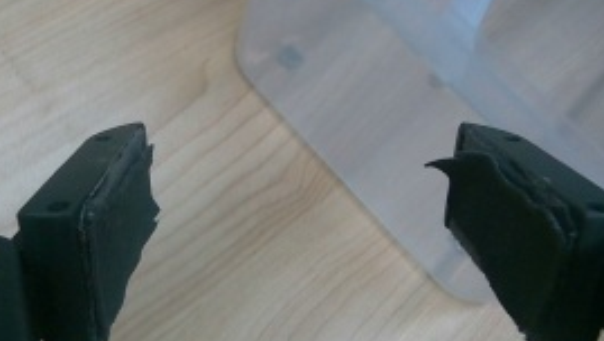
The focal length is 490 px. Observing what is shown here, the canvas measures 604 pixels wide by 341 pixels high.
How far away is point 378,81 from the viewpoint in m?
0.171

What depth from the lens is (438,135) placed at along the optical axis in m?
0.166

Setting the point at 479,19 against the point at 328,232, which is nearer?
the point at 479,19

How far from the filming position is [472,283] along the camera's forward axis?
0.210 meters

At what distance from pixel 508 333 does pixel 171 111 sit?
0.176 metres

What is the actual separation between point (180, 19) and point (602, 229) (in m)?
0.206

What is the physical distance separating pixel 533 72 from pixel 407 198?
0.471 feet

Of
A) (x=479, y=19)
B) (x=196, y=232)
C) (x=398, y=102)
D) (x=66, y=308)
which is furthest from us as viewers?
(x=196, y=232)

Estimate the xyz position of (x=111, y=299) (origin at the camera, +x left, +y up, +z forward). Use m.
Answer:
(0.032, -0.021, 0.079)

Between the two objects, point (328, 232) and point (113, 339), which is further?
point (328, 232)

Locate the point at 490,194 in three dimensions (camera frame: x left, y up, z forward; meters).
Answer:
(-0.034, -0.004, 0.091)

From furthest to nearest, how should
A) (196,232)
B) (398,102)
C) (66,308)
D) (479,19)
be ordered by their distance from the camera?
(196,232) → (398,102) → (479,19) → (66,308)

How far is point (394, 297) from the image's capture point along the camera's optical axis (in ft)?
0.686

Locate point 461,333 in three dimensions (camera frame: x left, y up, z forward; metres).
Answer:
(-0.067, -0.069, 0.212)

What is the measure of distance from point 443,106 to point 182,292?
11.6 cm

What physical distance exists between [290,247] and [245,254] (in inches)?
0.76

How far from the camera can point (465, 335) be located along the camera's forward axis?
212mm

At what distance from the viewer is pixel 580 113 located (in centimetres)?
28.5

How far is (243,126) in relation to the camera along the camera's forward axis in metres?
0.219

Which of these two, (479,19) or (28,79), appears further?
(28,79)

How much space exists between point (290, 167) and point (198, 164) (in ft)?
0.135

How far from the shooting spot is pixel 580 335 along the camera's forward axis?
7.9cm

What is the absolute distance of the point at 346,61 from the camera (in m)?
0.176
